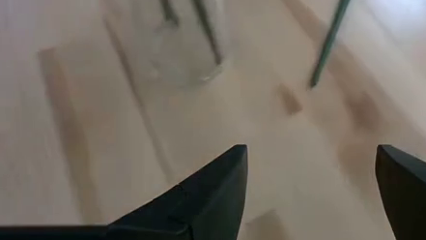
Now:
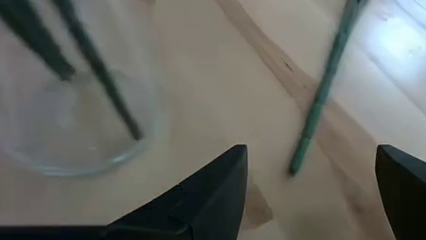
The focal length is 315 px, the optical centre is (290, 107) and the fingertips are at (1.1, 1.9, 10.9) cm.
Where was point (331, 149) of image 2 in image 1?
[337, 71]
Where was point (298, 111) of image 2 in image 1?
[315, 47]
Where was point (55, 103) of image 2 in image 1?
[168, 38]
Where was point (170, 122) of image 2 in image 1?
[235, 54]
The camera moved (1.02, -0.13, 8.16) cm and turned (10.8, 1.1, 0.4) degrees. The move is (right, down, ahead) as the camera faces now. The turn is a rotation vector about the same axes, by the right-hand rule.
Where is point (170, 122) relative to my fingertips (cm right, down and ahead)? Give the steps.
In image 1: (235, 54)
Lens distortion: small
Without the rotation = (235, 54) rotated by (-10.8, -1.1, -0.4) degrees = (229, 114)
Disparity in x = 229 - 170 = 59 px
Pixels from centre = 229 - 290 = -61 px
Depth = (focal length * move right - pixels from centre * move ahead) / disparity = (315 * 1.02 - (-61) * 8.16) / 59 = (321.3 - (-497.76)) / 59 = 819.06 / 59 = 13.9 cm
Right of the camera = (x - centre x) * depth / focal length = (170 - 290) * 13.9 / 315 = -5.3 cm
Down from the camera = (y - centre y) * depth / focal length = (122 - 107) * 13.9 / 315 = 0.7 cm
From the fingertips = (right, down, depth) - fingertips = (-5.3, 0.7, 13.9) - (1.1, 1.9, 10.9) = (-6.4, -1.2, 3.0) cm
If I closed now, would that point be between the fingertips? no
